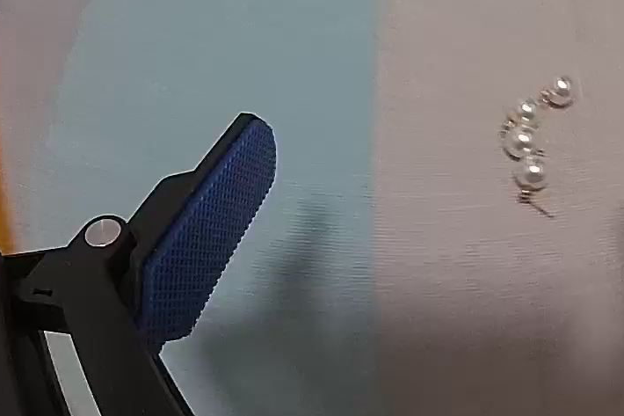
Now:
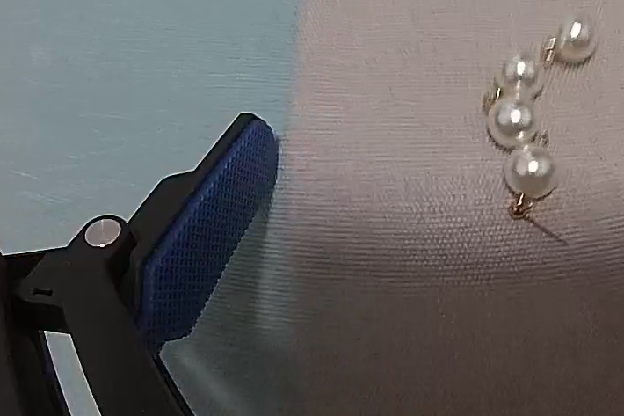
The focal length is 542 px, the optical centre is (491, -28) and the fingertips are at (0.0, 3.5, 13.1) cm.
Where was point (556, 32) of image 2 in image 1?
[548, 85]
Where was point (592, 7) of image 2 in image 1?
[574, 67]
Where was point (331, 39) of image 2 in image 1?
[397, 81]
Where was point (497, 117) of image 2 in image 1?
[510, 139]
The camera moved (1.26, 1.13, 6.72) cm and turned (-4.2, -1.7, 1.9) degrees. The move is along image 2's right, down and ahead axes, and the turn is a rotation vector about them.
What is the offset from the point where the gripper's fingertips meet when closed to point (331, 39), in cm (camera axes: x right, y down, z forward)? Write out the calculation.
Same point in image 1: (397, 81)
Lens distortion: small
With the camera's turn undone = (397, 81) rotated by (4.2, 1.7, -1.9) degrees = (417, 43)
Disparity in x = 417 − 331 = 86 px
Pixels from centre = 417 − 491 = -74 px
Depth = (focal length × move right − pixels from centre × move ahead) ÷ disparity = (542 × 1.26 − (-74) × 6.72) ÷ 86 = (682.92 − (-497.28)) ÷ 86 = 1180.2 ÷ 86 = 13.7 cm
Right of the camera ≈ -4.2 cm
Down from the camera ≈ 1.7 cm
From the fingertips = (right, down, depth) − fingertips = (-4.2, 1.7, 13.7) − (0.0, 3.5, 13.1) = (-4.2, -1.8, 0.6) cm
Would closing now pinch that exact spot? maybe
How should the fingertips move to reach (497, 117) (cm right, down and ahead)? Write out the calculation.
Same point in image 1: (510, 139)
Lens distortion: small
With the camera's turn undone = (510, 139) rotated by (4.2, 1.7, -1.9) degrees = (530, 96)
Disparity in x = 530 − 497 = 33 px
Pixels from centre = 530 − 491 = 39 px
Depth = (focal length × move right − pixels from centre × move ahead) ÷ disparity = (542 × 1.26 − 39 × 6.72) ÷ 33 = (682.92 − 262.08) ÷ 33 = 420.84 ÷ 33 = 12.8 cm
Right of the camera = (x − centre x) × depth ÷ focal length = (497 − 491) × 12.8 ÷ 542 = 0.1 cm
Down from the camera = (y − centre y) × depth ÷ focal length = (117 − (-28)) × 12.8 ÷ 542 = 3.4 cm
From the fingertips = (right, down, depth) − fingertips = (0.1, 3.4, 12.8) − (0.0, 3.5, 13.1) = (0.1, -0.1, -0.3) cm
Would closing now pinch that exact spot? yes
